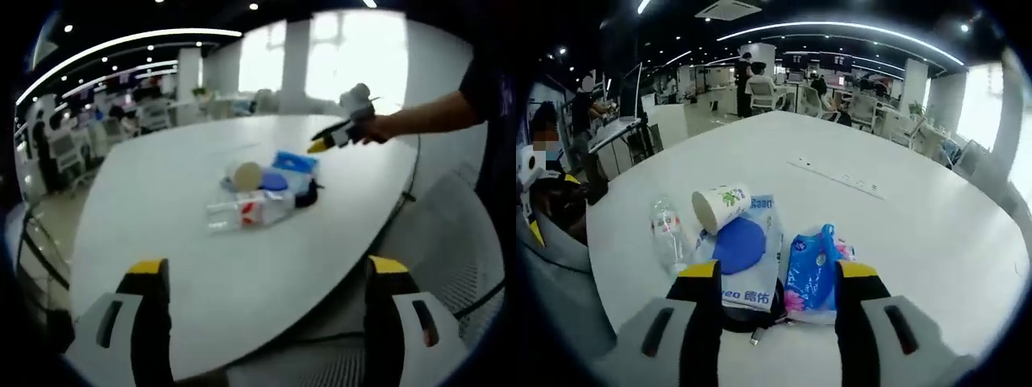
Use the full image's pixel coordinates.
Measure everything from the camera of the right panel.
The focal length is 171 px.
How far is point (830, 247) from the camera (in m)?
0.212
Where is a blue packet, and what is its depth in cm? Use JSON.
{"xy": [813, 270], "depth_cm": 20.6}
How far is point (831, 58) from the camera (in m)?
2.260
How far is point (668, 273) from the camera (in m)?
0.203
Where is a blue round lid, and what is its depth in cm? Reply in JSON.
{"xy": [744, 256], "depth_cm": 21.7}
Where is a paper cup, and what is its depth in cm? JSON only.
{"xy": [721, 206], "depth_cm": 23.3}
